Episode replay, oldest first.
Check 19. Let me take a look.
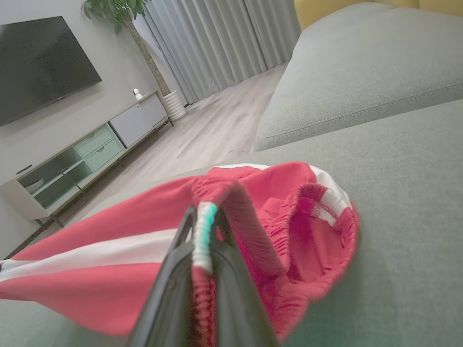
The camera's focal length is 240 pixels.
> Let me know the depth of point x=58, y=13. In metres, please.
2.28m.
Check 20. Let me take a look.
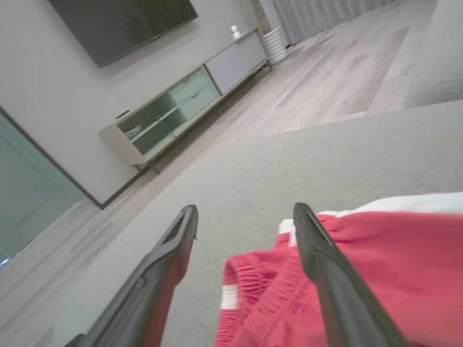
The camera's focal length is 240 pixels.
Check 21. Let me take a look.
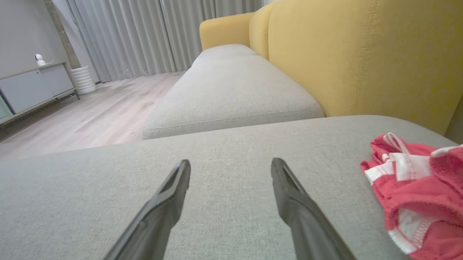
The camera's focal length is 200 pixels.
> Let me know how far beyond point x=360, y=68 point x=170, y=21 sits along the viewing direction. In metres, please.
2.78m.
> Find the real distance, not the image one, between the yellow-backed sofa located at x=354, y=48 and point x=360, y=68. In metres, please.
0.05m.
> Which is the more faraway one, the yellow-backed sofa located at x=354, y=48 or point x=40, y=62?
Point x=40, y=62.
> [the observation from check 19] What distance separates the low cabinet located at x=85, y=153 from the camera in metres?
1.99m.
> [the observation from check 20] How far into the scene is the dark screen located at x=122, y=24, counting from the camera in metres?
2.00m.
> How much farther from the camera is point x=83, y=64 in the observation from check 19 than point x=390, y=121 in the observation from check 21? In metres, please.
1.97m.
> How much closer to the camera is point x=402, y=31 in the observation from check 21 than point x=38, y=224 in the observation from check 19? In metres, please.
1.38m.
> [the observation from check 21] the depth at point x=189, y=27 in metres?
3.31m.
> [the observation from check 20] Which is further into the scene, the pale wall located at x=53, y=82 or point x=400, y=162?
The pale wall located at x=53, y=82.
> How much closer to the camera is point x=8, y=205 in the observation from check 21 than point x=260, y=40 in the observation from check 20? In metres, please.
2.51m.
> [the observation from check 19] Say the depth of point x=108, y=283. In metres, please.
0.15m.
